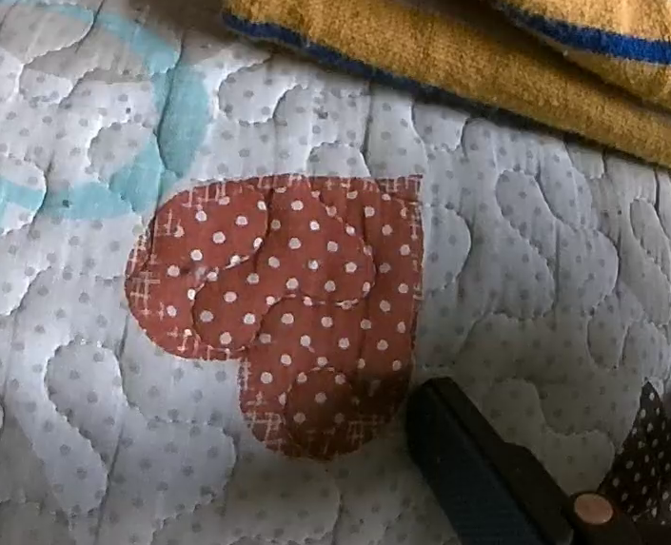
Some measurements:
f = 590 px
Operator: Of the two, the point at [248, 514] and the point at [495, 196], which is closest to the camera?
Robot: The point at [248, 514]
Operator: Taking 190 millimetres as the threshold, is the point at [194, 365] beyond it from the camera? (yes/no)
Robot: No
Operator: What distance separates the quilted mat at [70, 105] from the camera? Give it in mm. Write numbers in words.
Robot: One hundred nine millimetres
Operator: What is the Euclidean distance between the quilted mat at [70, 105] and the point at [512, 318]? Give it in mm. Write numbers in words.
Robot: One hundred four millimetres
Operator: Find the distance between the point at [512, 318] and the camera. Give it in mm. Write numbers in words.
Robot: One hundred twenty-two millimetres
